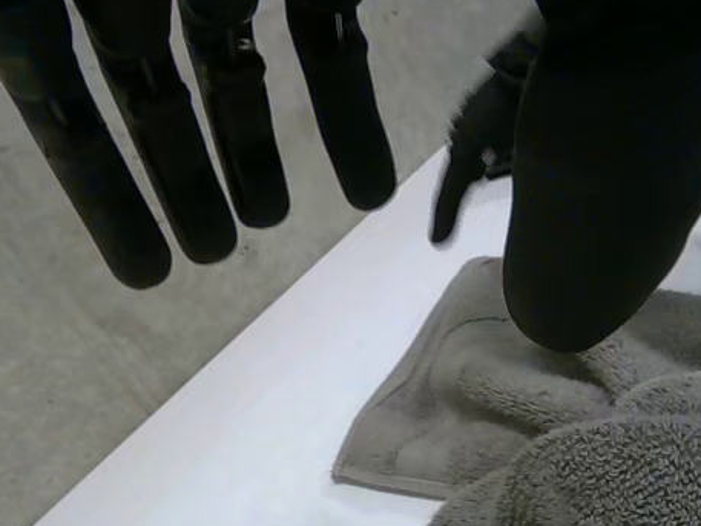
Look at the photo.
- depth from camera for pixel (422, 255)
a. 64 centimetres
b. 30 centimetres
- a.
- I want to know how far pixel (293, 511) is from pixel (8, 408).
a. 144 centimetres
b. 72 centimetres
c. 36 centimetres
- c.
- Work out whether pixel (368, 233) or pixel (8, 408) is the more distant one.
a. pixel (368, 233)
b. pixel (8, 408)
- a.
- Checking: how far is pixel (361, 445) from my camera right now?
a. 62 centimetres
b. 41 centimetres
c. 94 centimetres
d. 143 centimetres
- b.
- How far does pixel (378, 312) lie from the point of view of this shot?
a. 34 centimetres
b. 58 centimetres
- b.
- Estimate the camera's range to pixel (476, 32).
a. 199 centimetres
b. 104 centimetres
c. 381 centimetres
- b.
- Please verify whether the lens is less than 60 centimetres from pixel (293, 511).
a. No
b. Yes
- b.
